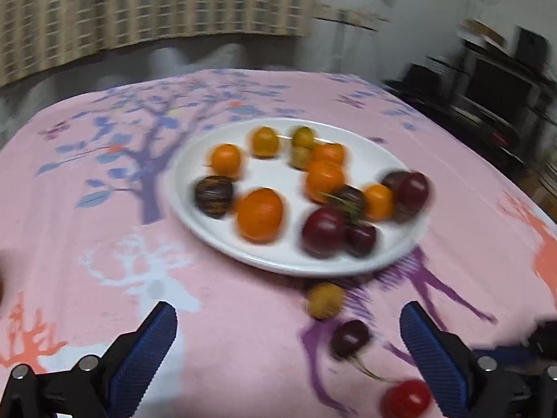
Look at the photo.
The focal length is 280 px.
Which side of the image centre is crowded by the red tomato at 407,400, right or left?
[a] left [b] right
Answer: b
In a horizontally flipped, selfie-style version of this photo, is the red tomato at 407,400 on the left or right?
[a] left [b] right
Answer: a
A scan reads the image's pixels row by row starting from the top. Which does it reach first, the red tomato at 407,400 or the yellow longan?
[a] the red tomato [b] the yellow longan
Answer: b
